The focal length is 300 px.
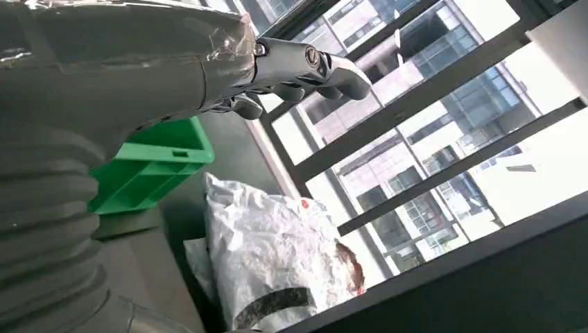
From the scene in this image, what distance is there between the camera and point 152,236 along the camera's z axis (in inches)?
11.79

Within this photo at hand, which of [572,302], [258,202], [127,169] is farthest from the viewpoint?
[258,202]

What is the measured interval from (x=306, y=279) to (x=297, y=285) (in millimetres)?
18

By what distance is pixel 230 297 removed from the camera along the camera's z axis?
0.298 m

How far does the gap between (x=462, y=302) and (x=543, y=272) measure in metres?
0.041

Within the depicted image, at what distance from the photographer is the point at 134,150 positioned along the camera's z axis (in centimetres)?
23.9

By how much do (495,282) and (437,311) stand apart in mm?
34

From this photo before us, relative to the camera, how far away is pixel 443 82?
5.177 ft

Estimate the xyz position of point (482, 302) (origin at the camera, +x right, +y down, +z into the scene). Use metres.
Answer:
(0.096, 0.069, 0.156)

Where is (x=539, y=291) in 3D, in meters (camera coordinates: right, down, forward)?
(0.118, 0.059, 0.146)

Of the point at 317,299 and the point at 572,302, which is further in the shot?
the point at 317,299

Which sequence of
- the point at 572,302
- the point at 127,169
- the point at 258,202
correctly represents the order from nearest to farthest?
the point at 572,302 < the point at 127,169 < the point at 258,202

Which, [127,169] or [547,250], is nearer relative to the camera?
[547,250]

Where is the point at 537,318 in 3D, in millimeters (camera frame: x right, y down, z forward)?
(117, 73, 146)

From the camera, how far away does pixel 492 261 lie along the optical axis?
0.155m

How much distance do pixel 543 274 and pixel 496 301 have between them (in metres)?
0.026

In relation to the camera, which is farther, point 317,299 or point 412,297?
point 317,299

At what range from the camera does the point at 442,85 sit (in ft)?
5.190

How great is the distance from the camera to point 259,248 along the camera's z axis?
342mm

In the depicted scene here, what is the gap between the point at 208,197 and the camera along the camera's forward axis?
37.5 centimetres

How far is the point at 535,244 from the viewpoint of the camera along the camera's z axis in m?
0.147

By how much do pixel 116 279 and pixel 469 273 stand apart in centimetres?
26.0

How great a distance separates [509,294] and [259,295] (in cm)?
22.6
